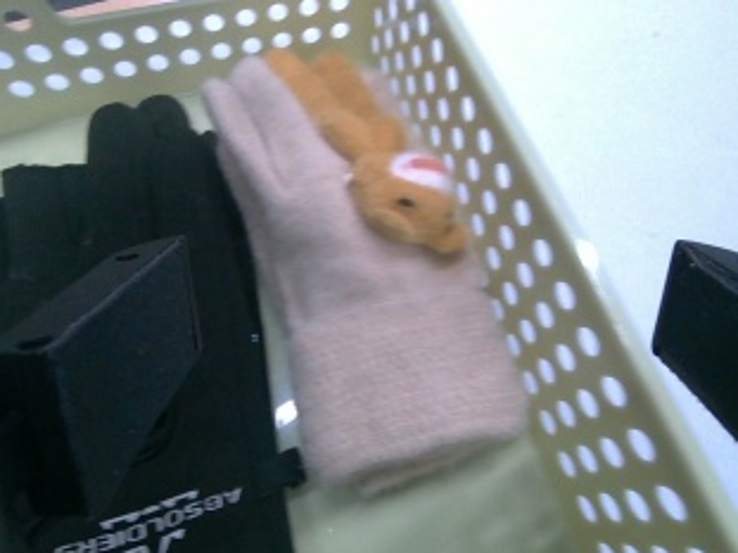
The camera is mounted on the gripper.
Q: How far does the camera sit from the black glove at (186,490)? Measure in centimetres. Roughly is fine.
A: ~17 centimetres
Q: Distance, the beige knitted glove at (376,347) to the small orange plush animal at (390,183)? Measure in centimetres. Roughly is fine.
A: ~6 centimetres
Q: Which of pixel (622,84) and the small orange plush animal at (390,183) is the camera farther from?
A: Pixel (622,84)
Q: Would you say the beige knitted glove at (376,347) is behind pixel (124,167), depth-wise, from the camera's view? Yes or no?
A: No
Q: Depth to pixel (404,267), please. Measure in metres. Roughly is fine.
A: ~0.18 metres
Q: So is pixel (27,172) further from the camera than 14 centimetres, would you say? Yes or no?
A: Yes
